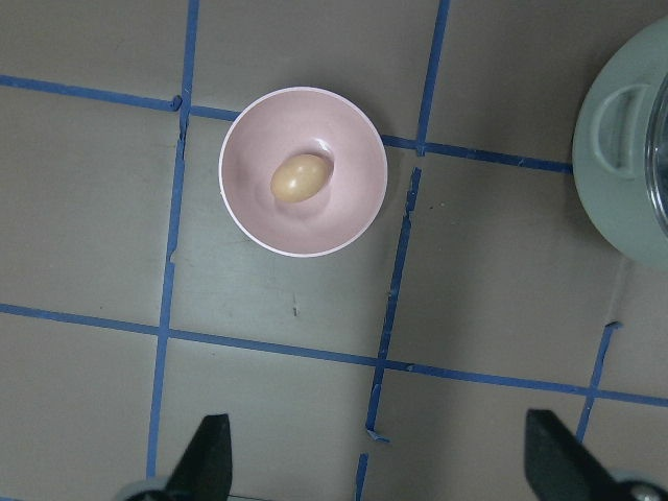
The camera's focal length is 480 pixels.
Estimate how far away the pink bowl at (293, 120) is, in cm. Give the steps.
Actual size ≈ 15.0 cm
Opposite edges: (303, 87), (303, 256)
Size in the image = 256 - 87 = 169 px
Depth = focal length × actual size / size in the image = 480 × 15.0 / 169 = 42.6 cm
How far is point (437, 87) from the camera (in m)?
0.480
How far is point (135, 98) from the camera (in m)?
0.482
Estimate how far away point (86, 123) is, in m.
0.486
